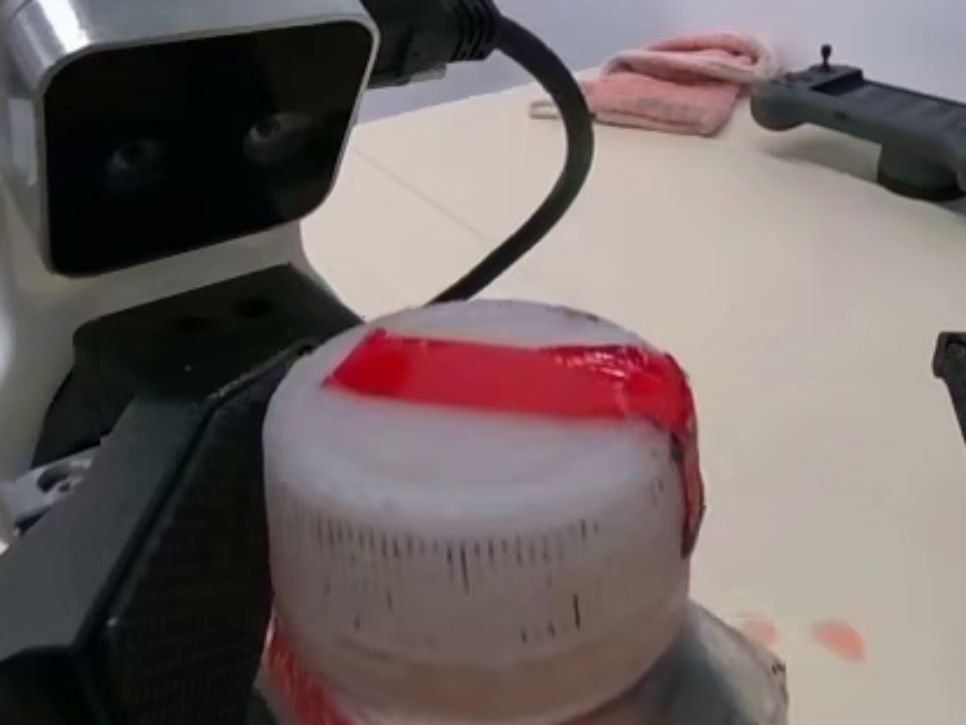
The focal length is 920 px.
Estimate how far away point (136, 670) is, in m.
0.06
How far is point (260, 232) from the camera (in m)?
0.15
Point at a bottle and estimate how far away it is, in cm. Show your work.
Position in the image: (494, 667)
Endpoints: (272, 571), (688, 571)
Apparent size = 688 - 272 = 416 px
True size ~ 3.8 cm
Distance from the camera = focal length * true size / apparent size = 920 * 3.8 / 416 = 8.4 cm
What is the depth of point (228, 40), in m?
0.11
